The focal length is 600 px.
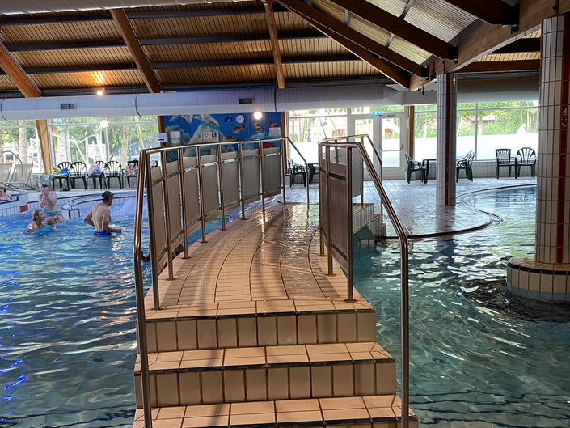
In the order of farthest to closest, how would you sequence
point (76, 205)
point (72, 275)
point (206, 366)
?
point (76, 205) > point (72, 275) > point (206, 366)

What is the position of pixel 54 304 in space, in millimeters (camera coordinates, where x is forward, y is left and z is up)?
(6449, 2483, -976)

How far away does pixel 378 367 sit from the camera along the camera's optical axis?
10.5ft

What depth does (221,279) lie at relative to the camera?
4.46m

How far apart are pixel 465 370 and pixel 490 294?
2.28 meters

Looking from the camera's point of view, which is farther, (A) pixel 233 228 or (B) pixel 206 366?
(A) pixel 233 228

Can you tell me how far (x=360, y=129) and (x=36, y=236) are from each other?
13174 mm

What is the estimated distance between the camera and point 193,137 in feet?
69.6

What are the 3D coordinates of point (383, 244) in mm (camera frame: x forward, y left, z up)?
(9393, -1532, -480)

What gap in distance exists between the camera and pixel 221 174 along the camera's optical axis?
6.48 meters

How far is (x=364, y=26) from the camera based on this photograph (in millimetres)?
13228

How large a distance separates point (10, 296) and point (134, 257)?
4.82 metres

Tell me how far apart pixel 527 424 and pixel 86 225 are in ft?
34.8

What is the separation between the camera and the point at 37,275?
788 centimetres

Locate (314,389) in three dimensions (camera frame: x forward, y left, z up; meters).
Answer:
(3.19, -0.15, -0.94)

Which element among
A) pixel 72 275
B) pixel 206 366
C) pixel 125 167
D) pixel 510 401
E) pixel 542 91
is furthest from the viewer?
pixel 125 167

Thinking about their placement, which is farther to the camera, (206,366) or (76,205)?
(76,205)

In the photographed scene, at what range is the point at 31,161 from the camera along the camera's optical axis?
77.8 feet

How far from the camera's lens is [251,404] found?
3.13m

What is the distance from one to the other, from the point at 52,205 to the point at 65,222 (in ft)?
1.72

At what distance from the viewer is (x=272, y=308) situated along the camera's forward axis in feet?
11.8

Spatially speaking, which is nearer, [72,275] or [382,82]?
[72,275]

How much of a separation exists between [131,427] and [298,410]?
3.82ft
